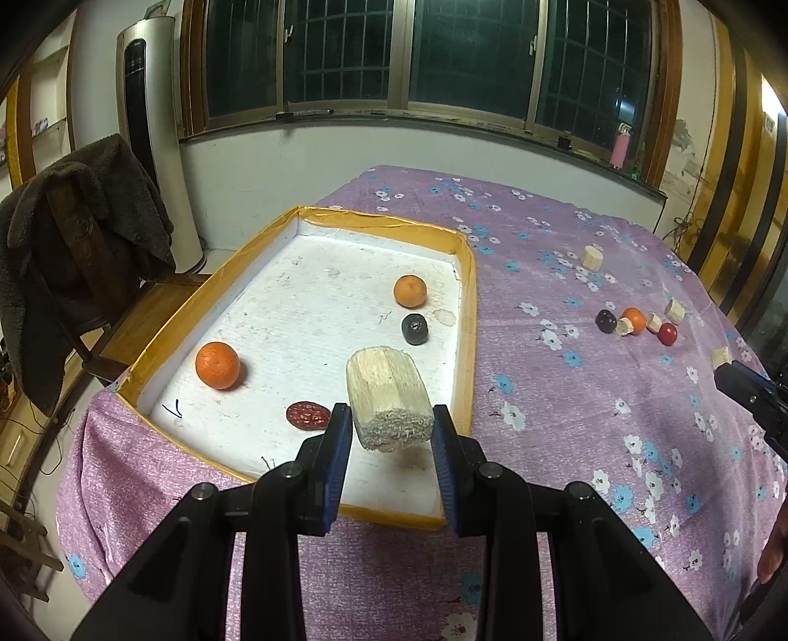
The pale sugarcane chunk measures 0.027 meters across.
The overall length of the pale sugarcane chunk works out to 0.039 meters.
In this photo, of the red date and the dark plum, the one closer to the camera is the red date.
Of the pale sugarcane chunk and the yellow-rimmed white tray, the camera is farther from the yellow-rimmed white tray.
